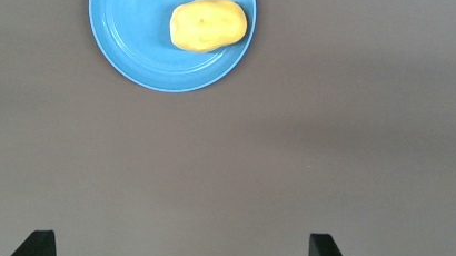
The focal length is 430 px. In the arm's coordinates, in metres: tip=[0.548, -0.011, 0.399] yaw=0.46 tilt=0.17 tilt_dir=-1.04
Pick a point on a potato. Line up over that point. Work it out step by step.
Potato: at (209, 25)
Going straight down, the gripper lands at: (198, 50)
Gap right in the image ≈ 0.013 m
Gap up in the image ≈ 0.029 m
Image right, in the arm's axes = (cos(yaw), sin(yaw)) = (cos(0.46), sin(0.46)) = (0.896, 0.444)
Image up, in the arm's axes = (-sin(yaw), cos(yaw)) = (-0.444, 0.896)
Move = gap right · image right + gap up · image up = 0.013 · (0.896, 0.444) + 0.029 · (-0.444, 0.896) = (-0.001, 0.032) m
Target = tip + move = (0.548, -0.011) + (-0.001, 0.032) = (0.547, 0.021) m
Distance to move = √((-0.001)² + 0.032²) = 0.032 m
Lined up before moving (within 0.02 m)? 0.032 ≥ 0.02, so no
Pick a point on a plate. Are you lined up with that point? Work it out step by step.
Plate: at (136, 7)
Going straight down, the gripper lands at: (198, 50)
Gap right in the image ≈ -0.077 m
Gap up in the image ≈ 0.046 m
Image right, in the arm's axes = (cos(yaw), sin(yaw)) = (cos(0.46), sin(0.46)) = (0.896, 0.444)
Image up, in the arm's axes = (-sin(yaw), cos(yaw)) = (-0.444, 0.896)
Move = gap right · image right + gap up · image up = -0.077 · (0.896, 0.444) + 0.046 · (-0.444, 0.896) = (-0.089, 0.007) m
Target = tip + move = (0.548, -0.011) + (-0.089, 0.007) = (0.459, -0.004) m
Distance to move = √((-0.089)² + 0.007²) = 0.089 m
Lined up (within 0.02 m)? 0.089 ≥ 0.02, so no
